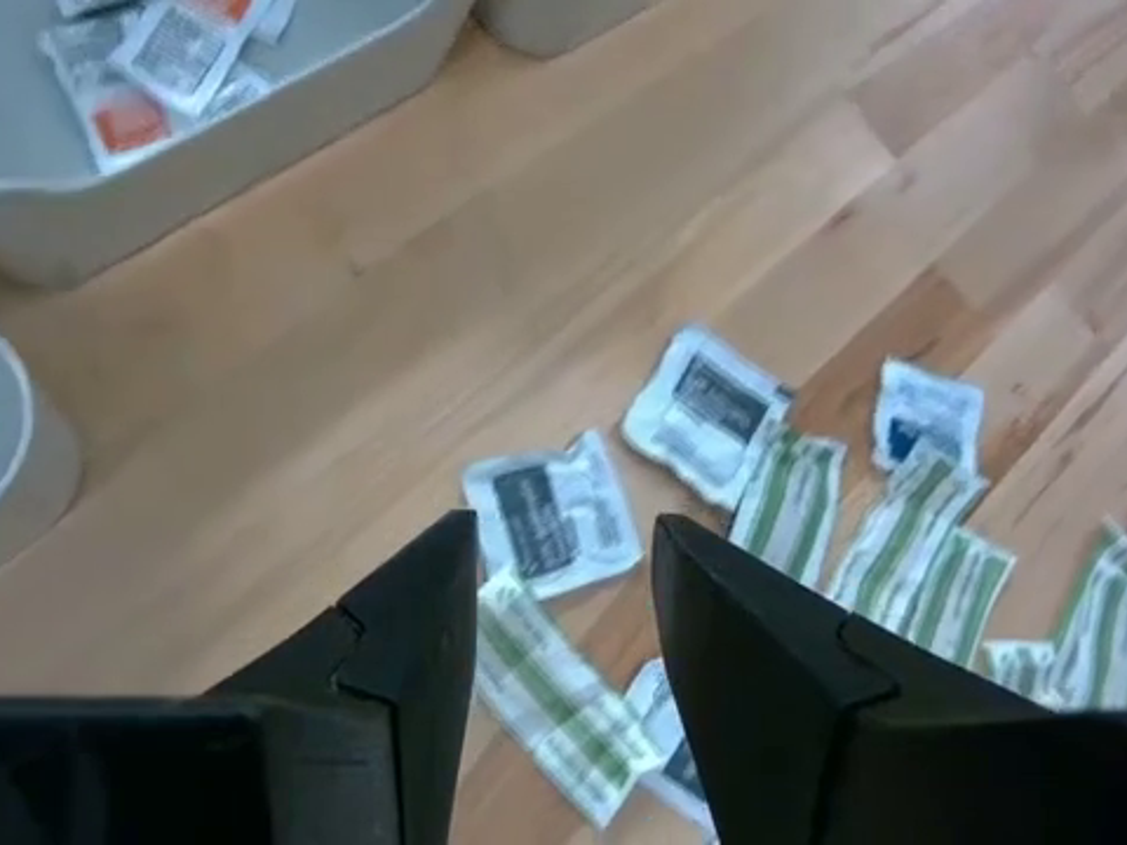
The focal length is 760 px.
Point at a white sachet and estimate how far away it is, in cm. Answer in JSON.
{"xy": [545, 496], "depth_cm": 26.2}
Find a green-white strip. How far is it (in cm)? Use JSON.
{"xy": [790, 503], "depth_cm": 28.5}
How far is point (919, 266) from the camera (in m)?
0.327
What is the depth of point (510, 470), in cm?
26.1
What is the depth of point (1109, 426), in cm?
33.9
